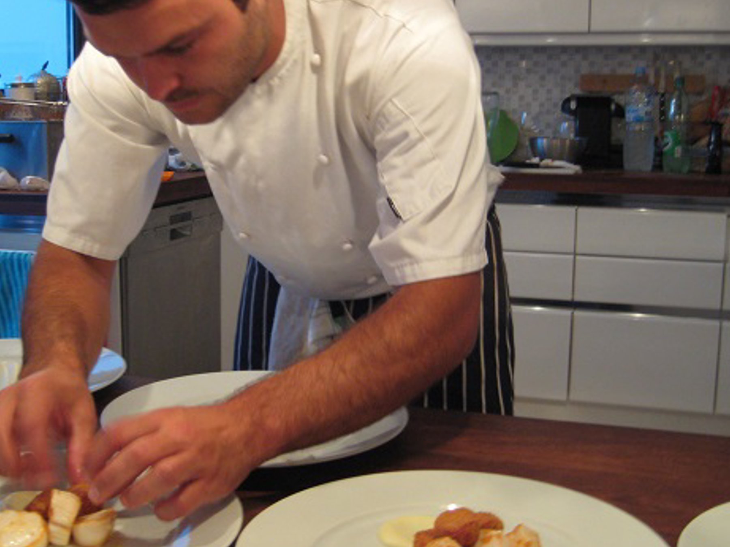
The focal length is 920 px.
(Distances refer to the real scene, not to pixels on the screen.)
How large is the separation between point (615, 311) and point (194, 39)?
225 cm

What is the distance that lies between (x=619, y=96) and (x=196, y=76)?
8.69 ft

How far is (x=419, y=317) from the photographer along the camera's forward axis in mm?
852

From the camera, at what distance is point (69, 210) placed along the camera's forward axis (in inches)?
44.2

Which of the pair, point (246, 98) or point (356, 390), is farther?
point (246, 98)

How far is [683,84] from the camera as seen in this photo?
3151 millimetres

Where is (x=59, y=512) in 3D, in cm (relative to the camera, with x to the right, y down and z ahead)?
(-23, 18, 69)

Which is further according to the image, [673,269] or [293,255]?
[673,269]

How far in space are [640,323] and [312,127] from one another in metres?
1.98

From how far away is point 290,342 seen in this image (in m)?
1.39

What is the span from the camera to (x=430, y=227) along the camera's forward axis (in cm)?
88

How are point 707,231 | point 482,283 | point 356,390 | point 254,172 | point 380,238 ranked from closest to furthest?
point 356,390 < point 380,238 < point 254,172 < point 482,283 < point 707,231

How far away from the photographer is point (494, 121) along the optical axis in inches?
120

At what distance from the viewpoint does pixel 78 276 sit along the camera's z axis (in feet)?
3.63

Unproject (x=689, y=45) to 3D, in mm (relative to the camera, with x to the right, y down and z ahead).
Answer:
(1096, -770, 3162)

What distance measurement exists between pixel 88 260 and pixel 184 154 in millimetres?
219

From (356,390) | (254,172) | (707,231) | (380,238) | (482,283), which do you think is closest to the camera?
(356,390)

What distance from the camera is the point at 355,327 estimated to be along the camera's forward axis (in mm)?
853

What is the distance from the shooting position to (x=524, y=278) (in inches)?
112

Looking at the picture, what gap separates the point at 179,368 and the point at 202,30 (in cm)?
187

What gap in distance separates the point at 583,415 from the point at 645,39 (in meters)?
1.19

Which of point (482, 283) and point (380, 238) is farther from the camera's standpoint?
point (482, 283)

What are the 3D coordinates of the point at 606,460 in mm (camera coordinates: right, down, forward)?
(222, 173, 859)
